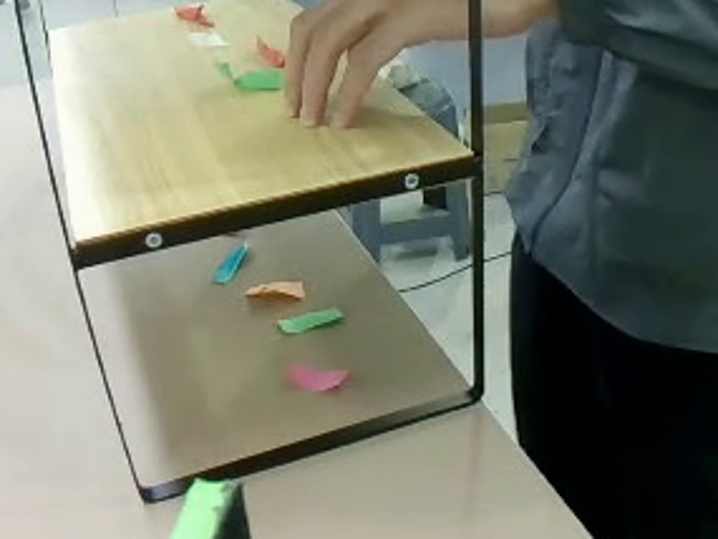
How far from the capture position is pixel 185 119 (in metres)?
0.520

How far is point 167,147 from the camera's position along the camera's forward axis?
48.7 centimetres

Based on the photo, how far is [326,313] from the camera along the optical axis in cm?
62.9

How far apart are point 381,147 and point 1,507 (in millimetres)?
294

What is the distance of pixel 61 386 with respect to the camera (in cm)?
57.5

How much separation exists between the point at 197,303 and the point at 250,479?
0.630 ft

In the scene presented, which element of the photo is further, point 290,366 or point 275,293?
point 275,293

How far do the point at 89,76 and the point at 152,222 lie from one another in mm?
245

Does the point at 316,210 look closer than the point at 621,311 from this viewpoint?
Yes

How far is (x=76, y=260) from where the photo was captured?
0.402m

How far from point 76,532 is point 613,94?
42.8 centimetres

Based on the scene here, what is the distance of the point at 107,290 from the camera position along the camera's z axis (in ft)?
2.208

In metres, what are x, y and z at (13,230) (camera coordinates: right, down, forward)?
(-0.306, -0.032, 0.763)

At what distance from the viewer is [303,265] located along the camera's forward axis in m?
0.689

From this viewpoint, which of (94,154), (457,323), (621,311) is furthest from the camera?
(457,323)

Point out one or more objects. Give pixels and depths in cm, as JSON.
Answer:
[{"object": "shelf", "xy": [253, 134], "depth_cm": 49.4}]

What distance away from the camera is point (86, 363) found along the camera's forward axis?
1.944ft

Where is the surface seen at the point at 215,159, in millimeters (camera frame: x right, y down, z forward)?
(-75, -56, 466)
